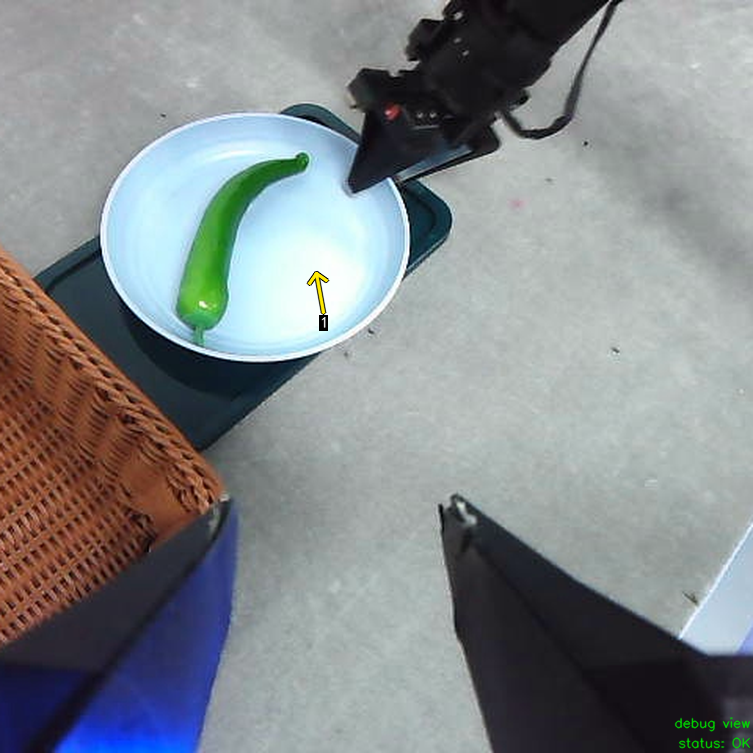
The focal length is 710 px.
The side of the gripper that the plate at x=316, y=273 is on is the left.
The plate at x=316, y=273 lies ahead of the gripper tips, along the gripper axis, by 36.9 cm.
